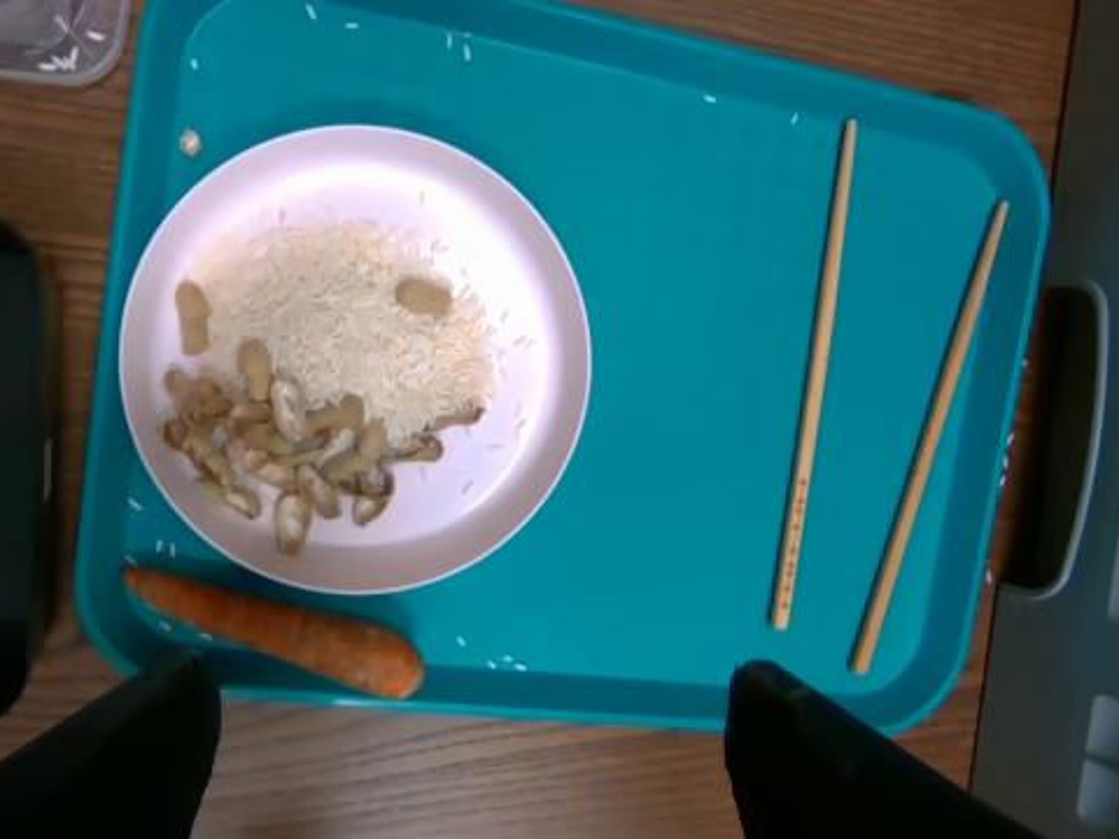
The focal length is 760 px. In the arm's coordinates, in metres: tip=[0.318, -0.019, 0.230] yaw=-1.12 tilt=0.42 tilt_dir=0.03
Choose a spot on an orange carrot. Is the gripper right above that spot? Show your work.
Orange carrot: pixel (350, 651)
Going straight down, the gripper lands at: (375, 466)
Offset right in the picture ≈ -0.010 m
Offset up in the picture ≈ -0.073 m
Picture right, in the arm's axes = (cos(yaw), sin(yaw)) = (cos(-1.12), sin(-1.12)) = (0.436, -0.900)
Picture up, in the arm's axes = (-sin(yaw), cos(yaw)) = (0.900, 0.436)
Move = offset right · picture right + offset up · picture up = -0.010 · (0.436, -0.900) + (-0.073) · (0.900, 0.436) = (-0.070, -0.023) m
Target = tip + move = (0.318, -0.019) + (-0.070, -0.023) = (0.248, -0.042) m
Distance to move = √((-0.070)² + (-0.023)²) = 0.074 m
Lined up (within 0.02 m)? 0.074 ≥ 0.02, so no
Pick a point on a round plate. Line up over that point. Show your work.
Round plate: pixel (346, 173)
Going straight down, the gripper lands at: (375, 466)
Offset right in the picture ≈ -0.012 m
Offset up in the picture ≈ 0.118 m
Picture right, in the arm's axes = (cos(yaw), sin(yaw)) = (cos(-1.12), sin(-1.12)) = (0.436, -0.900)
Picture up, in the arm's axes = (-sin(yaw), cos(yaw)) = (0.900, 0.436)
Move = offset right · picture right + offset up · picture up = -0.012 · (0.436, -0.900) + 0.118 · (0.900, 0.436) = (0.101, 0.062) m
Target = tip + move = (0.318, -0.019) + (0.101, 0.062) = (0.419, 0.043) m
Distance to move = √(0.101² + 0.062²) = 0.119 m
Lined up before the move (within 0.02 m)? 0.119 ≥ 0.02, so no
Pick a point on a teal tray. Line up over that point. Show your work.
Teal tray: pixel (663, 136)
Going straight down, the gripper lands at: (375, 466)
Offset right in the picture ≈ 0.127 m
Offset up in the picture ≈ 0.144 m
Picture right, in the arm's axes = (cos(yaw), sin(yaw)) = (cos(-1.12), sin(-1.12)) = (0.436, -0.900)
Picture up, in the arm's axes = (-sin(yaw), cos(yaw)) = (0.900, 0.436)
Move = offset right · picture right + offset up · picture up = 0.127 · (0.436, -0.900) + 0.144 · (0.900, 0.436) = (0.185, -0.052) m
Target = tip + move = (0.318, -0.019) + (0.185, -0.052) = (0.503, -0.071) m
Distance to move = √(0.185² + (-0.052)²) = 0.192 m
Lined up before the move (within 0.02 m)? 0.192 ≥ 0.02, so no
